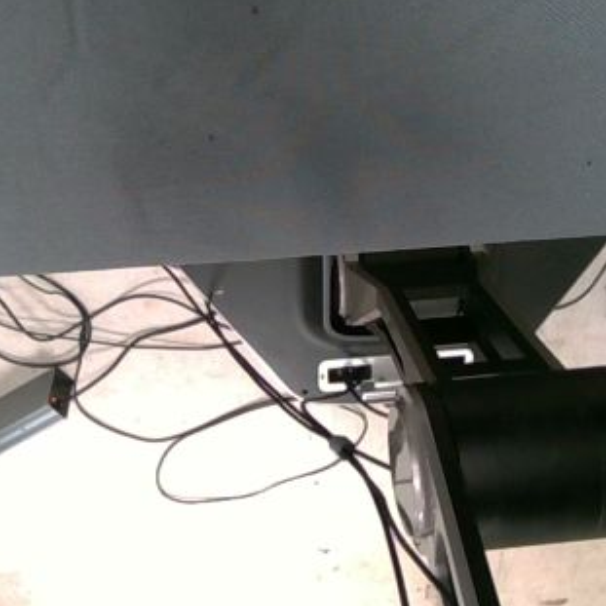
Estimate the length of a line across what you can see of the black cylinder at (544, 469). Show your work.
Physical size ≈ 11.2 cm
Endpoints: (536, 374), (551, 541)
Size in pixels = √((551 − 536)² + (541 − 374)²) = 168 px
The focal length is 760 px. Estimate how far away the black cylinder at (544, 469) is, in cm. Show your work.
Depth = focal length × physical size ÷ size in pixels = 760 × 11.2 ÷ 168 = 50.7 cm
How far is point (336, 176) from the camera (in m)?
0.220
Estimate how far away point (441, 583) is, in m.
0.479
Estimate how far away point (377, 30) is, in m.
0.198
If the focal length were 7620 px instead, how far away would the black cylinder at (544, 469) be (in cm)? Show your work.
Depth = focal length × physical size ÷ size in pixels = 7620 × 11.2 ÷ 168 = 508.0 cm
